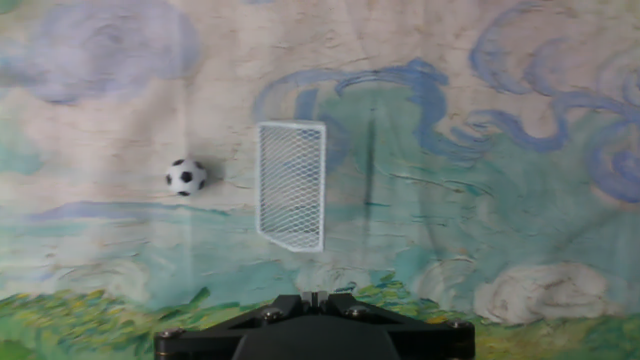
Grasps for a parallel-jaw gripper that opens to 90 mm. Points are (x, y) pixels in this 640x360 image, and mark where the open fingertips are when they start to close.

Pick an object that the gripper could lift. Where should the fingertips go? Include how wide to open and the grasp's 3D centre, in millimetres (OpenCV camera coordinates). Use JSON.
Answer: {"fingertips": [[172, 150], [204, 199]], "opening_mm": 53, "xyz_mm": [-125, 0, 421]}

